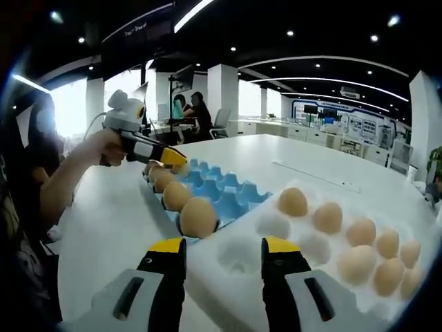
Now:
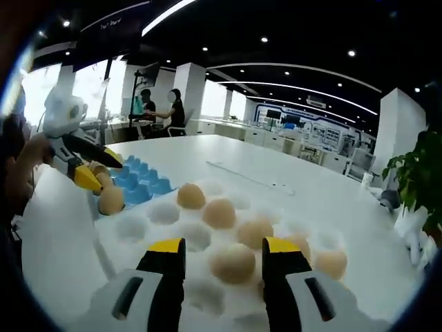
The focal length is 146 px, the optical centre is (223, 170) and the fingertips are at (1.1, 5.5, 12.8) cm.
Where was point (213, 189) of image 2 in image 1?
[308, 192]
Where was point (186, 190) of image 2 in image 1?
[291, 196]
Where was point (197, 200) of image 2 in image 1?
[303, 206]
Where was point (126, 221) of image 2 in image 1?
[231, 243]
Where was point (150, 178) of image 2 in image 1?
[230, 183]
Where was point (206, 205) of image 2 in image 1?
[312, 211]
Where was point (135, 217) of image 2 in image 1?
[242, 236]
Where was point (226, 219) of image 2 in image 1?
[337, 224]
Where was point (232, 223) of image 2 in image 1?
[340, 227]
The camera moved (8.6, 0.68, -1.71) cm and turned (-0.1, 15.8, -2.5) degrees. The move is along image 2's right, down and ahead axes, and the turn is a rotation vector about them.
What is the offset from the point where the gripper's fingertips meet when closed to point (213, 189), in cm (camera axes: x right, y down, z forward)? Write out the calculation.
In image 1: (308, 192)
Lens distortion: too large to triangulate
Depth ≈ 25.6 cm
Right of the camera = (x − centre x) × depth / focal length = (213 − 223) × 25.6 / 146 = -1.8 cm
Down from the camera = (y − centre y) × depth / focal length = (189 − 170) × 25.6 / 146 = 3.3 cm
Offset = (right, down, depth) − fingertips = (-1.8, 3.3, 25.6) − (1.1, 5.5, 12.8) = (-2.9, -2.2, 12.8) cm
Would closing now pinch that exact spot? no
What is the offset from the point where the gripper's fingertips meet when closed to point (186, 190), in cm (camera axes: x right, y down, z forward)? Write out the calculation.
In image 1: (291, 196)
Lens distortion: too large to triangulate
Depth ≈ 20.0 cm
Right of the camera = (x − centre x) × depth / focal length = (186 − 223) × 20.0 / 146 = -5.1 cm
Down from the camera = (y − centre y) × depth / focal length = (190 − 170) × 20.0 / 146 = 2.7 cm
Offset = (right, down, depth) − fingertips = (-5.1, 2.7, 20.0) − (1.1, 5.5, 12.8) = (-6.2, -2.8, 7.2) cm
Would closing now pinch that exact spot? no
